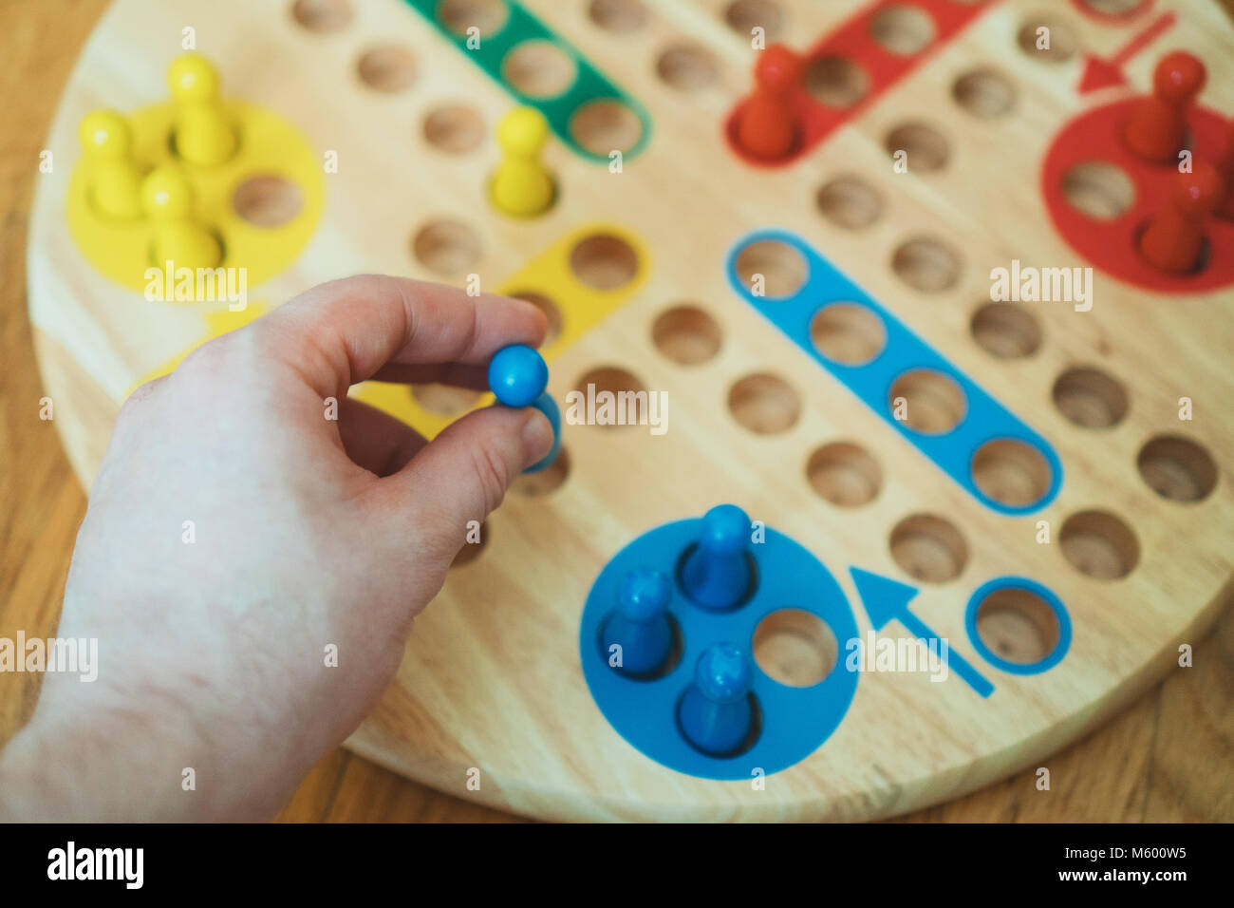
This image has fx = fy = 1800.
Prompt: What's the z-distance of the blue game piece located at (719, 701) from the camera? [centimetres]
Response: 41.9

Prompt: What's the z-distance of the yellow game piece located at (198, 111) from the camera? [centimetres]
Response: 49.6

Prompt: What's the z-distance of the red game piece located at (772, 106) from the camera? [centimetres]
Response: 50.2

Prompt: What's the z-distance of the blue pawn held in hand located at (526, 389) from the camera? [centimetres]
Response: 41.4

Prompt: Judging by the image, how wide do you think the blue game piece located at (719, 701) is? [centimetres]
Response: 1.7

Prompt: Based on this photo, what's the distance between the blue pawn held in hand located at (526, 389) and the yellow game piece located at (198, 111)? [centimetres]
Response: 14.8

